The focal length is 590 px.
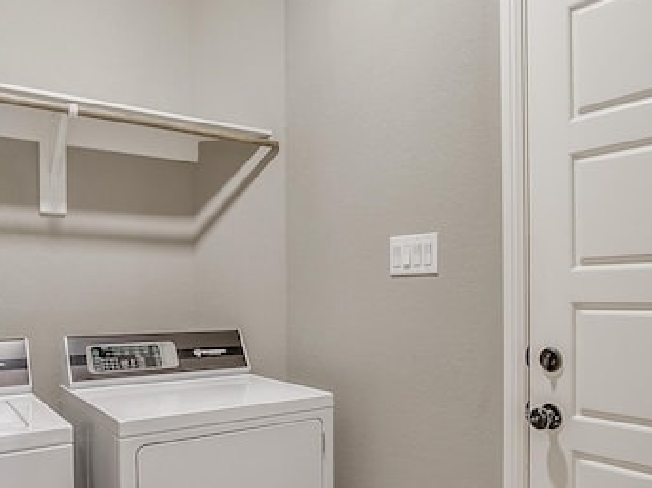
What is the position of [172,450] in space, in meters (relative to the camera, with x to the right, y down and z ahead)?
(-0.41, 0.56, 1.57)

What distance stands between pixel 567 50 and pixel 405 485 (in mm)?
1344

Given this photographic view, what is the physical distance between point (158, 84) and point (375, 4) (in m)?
1.06

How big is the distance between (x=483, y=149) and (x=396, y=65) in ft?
1.58

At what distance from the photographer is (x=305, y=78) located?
239 centimetres

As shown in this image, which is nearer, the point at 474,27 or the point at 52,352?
the point at 474,27

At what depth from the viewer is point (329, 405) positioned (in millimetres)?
1885

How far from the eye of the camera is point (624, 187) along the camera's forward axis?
4.31 ft

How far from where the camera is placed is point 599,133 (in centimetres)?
137

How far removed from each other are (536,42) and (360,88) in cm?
71

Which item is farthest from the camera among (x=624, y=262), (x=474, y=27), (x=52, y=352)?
(x=52, y=352)

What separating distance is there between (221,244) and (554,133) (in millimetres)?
1535

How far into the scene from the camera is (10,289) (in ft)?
7.27

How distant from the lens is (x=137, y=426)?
1.52 meters

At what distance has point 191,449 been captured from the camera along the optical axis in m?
1.59

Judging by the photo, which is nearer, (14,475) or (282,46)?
(14,475)

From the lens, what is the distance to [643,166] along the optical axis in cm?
128

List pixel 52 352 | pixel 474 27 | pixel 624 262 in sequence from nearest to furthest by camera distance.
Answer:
pixel 624 262 < pixel 474 27 < pixel 52 352

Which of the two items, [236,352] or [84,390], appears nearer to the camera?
[84,390]

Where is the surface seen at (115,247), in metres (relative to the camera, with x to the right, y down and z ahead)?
(-0.85, 0.02, 2.46)

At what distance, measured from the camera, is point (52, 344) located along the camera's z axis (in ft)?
7.47

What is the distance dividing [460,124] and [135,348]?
1345 mm

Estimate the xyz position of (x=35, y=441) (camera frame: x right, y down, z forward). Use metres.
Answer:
(-0.69, 0.47, 1.42)
